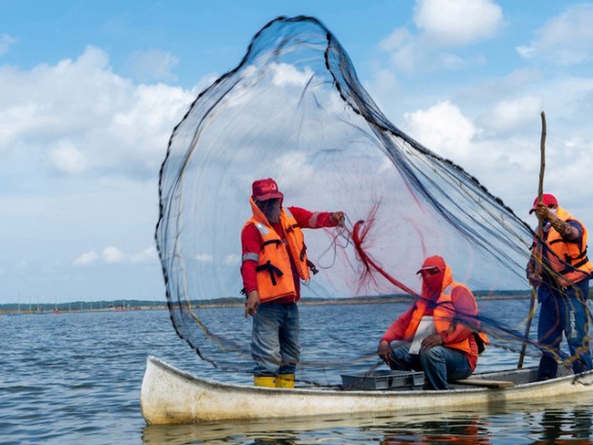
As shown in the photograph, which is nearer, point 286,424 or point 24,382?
point 286,424

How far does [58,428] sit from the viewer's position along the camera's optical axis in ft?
36.0

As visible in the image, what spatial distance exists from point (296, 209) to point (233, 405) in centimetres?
209

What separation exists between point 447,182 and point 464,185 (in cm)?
18

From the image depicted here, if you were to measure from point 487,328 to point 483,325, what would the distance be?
0.06m

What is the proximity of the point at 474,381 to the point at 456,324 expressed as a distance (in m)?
0.96

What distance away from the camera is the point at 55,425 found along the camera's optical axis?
11310 millimetres

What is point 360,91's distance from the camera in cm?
968

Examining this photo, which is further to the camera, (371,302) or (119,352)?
(119,352)

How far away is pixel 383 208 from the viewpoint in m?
9.88

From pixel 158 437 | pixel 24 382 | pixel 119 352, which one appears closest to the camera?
pixel 158 437

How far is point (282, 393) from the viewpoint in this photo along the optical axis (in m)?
9.93

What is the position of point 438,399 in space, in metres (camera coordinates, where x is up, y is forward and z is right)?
(-1.88, 10.32, 1.51)

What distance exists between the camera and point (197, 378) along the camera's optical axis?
10.0 m

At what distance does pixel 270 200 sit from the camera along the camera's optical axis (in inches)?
372

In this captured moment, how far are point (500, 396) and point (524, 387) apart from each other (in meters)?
0.30

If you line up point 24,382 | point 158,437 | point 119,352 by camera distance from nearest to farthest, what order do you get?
point 158,437
point 24,382
point 119,352

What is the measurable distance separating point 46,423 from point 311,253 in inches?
157

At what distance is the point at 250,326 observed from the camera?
10.1m

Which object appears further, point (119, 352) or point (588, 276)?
point (119, 352)

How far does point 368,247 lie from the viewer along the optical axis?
395 inches

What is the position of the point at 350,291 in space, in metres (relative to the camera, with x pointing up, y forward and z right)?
(-0.73, 10.26, 0.56)

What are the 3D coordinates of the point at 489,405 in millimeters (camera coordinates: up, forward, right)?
(-1997, 10625, 2104)
